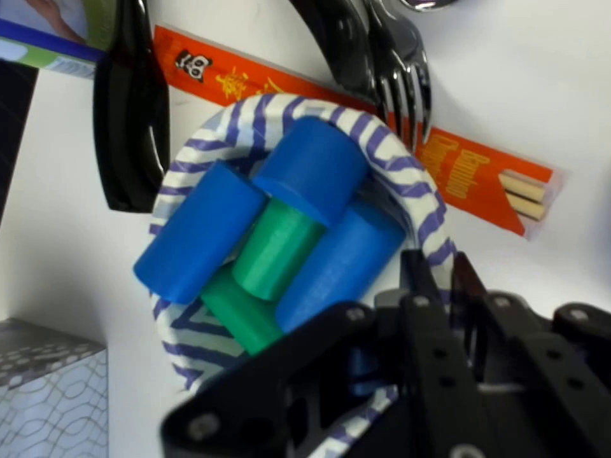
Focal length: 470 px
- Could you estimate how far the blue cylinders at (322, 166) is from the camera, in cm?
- The depth is 16.4 centimetres.
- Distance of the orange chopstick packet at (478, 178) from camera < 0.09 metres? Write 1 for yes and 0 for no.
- 0
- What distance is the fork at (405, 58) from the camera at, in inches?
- About 7.5 inches from the camera.
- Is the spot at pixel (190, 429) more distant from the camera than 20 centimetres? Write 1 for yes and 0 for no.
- 0
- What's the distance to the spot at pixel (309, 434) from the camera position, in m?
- The camera is 0.103 metres from the spot at pixel (309, 434).
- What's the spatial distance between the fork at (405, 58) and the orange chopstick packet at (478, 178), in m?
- I get 0.058 metres.
